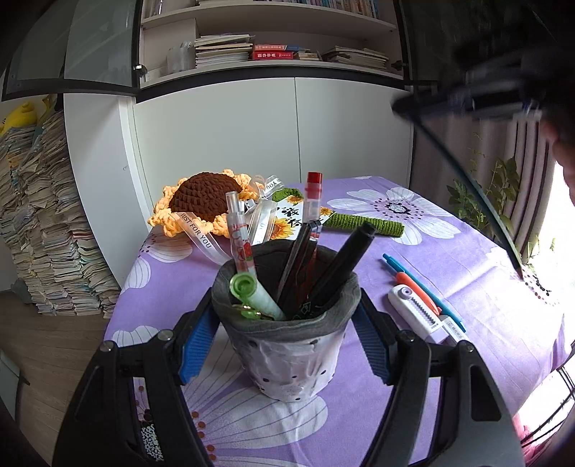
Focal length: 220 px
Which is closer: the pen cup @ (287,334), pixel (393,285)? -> The pen cup @ (287,334) is closer to the camera.
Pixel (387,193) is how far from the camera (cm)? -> About 45.8 cm from the camera.
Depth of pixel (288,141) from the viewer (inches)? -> It's about 26.2 in away.
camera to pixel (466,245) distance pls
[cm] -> The depth is 26.8 cm.
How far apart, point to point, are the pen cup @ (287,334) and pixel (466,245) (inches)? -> Roughly 13.5 in in a straight line.
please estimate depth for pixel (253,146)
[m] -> That's 0.643 m.
